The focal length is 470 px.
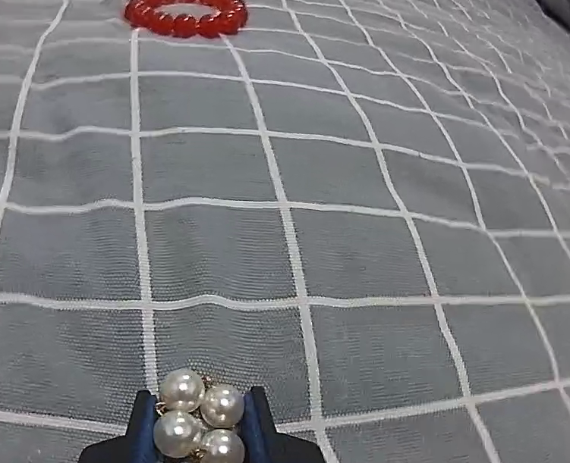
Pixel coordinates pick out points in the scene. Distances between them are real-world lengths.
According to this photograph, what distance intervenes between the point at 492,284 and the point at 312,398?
0.093 m

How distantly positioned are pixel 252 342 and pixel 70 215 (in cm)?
7.1

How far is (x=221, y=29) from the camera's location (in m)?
0.242

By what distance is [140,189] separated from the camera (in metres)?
0.152

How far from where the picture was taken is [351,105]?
0.703 feet

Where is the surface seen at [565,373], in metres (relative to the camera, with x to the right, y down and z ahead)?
(0.111, 0.048, 0.151)

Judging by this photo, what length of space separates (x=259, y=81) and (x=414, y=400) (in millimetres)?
150

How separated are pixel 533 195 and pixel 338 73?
4.69 inches

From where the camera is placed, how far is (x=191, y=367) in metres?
0.116

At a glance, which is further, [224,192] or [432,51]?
[432,51]

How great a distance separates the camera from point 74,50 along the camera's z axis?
7.84 inches

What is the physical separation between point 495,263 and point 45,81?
20.5cm

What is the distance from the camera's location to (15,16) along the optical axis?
0.219m

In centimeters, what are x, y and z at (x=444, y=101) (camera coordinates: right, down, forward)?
(9.4, -7.6, 25.3)

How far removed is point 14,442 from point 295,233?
0.348 ft

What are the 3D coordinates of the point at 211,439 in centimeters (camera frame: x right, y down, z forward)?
(-1.6, 4.9, 10.1)

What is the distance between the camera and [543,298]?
0.573 feet

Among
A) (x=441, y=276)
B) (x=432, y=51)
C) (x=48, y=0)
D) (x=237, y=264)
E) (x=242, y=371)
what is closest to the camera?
(x=242, y=371)

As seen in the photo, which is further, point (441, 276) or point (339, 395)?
point (441, 276)

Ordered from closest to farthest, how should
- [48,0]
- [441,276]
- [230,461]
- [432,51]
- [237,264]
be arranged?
[230,461], [237,264], [441,276], [48,0], [432,51]

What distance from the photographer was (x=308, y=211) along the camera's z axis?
0.536ft

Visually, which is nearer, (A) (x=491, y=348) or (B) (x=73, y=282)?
(B) (x=73, y=282)

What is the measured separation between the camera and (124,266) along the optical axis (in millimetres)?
132
